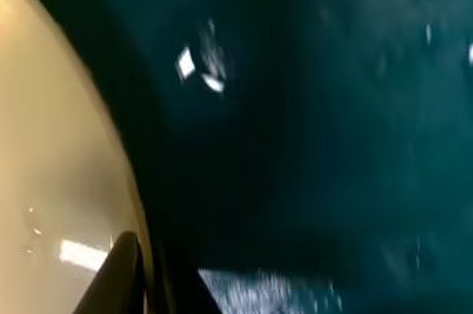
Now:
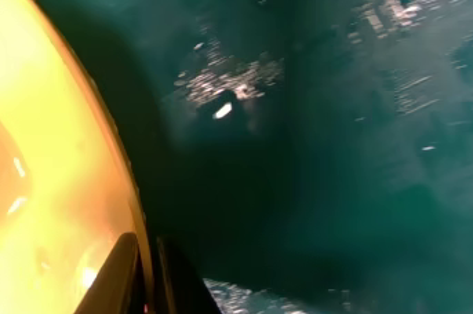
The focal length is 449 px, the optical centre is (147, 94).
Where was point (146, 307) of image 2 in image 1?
on the gripper
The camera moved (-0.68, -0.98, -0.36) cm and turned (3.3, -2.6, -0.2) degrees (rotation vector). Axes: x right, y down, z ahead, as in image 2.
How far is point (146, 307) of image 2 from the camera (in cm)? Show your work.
Same point in image 1: it moves with the camera, so can't triangulate
Depth ≈ 9.0 cm
